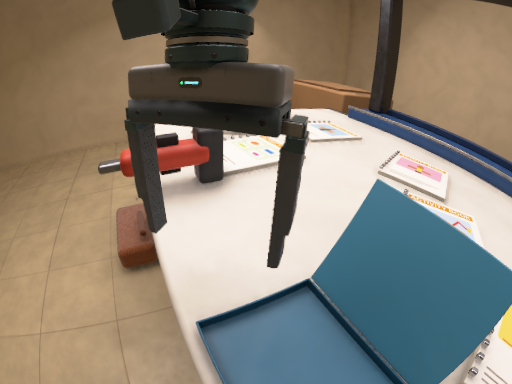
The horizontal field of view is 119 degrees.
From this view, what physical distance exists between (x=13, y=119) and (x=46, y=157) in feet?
2.49

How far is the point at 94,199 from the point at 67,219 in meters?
0.32

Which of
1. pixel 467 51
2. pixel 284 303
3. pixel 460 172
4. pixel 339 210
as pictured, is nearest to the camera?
pixel 284 303

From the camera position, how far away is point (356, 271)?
26.5cm

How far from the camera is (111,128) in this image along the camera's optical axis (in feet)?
9.38

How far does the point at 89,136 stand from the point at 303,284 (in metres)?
3.47

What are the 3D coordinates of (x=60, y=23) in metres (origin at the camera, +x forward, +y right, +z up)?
(1.830, -2.403, 2.071)

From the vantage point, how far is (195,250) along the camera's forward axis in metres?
0.37

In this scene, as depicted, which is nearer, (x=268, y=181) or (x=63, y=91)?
(x=268, y=181)

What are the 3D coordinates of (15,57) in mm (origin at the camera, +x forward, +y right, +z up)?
(1684, -3024, 1691)

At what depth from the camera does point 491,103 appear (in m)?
2.01

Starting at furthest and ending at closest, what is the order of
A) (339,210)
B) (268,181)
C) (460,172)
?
(460,172) → (268,181) → (339,210)

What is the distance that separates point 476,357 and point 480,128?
3.61 metres

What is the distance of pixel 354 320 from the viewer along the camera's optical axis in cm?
24.6

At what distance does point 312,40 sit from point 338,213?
414.5 cm

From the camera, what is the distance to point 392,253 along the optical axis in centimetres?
23.8

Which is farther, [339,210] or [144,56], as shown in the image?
[144,56]

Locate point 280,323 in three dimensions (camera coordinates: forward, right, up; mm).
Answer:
(266, 29, -158)

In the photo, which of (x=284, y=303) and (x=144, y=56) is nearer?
(x=284, y=303)

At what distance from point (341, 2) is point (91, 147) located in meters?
4.83

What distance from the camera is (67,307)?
0.90m

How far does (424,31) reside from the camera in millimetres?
2537

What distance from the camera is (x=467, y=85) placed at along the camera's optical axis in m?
2.26
